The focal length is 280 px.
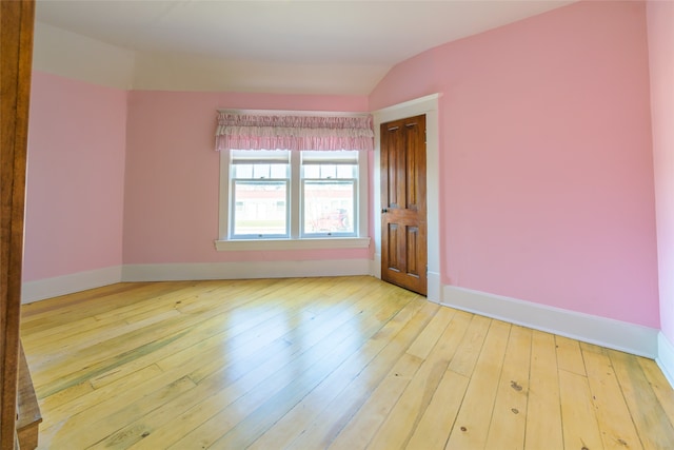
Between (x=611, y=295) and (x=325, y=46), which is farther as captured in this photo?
(x=325, y=46)

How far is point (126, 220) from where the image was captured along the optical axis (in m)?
3.25

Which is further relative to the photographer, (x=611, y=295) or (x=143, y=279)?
(x=143, y=279)

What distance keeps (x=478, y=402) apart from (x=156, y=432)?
58.8 inches

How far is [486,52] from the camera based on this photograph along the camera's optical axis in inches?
95.0

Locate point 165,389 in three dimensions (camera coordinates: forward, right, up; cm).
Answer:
(145, -90, -86)

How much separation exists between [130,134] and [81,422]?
3057mm

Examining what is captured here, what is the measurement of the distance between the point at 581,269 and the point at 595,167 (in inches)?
29.2

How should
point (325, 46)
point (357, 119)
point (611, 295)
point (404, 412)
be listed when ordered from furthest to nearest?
1. point (357, 119)
2. point (325, 46)
3. point (611, 295)
4. point (404, 412)

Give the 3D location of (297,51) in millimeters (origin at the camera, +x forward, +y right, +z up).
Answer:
(2852, -409, 1800)

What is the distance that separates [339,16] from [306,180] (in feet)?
5.74

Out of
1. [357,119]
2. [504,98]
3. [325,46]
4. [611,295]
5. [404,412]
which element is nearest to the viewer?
[404,412]

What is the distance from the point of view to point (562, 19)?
206cm

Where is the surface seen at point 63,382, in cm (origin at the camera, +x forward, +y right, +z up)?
(150, -149, -85)

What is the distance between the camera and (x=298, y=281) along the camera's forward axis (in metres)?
3.32

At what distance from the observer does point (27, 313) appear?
2340 mm

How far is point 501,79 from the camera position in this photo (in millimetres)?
2328

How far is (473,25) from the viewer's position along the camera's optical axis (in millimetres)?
2344

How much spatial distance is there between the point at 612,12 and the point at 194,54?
140 inches

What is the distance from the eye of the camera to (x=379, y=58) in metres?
2.99

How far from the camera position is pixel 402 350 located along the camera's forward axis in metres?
1.84

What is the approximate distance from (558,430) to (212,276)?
3313 millimetres
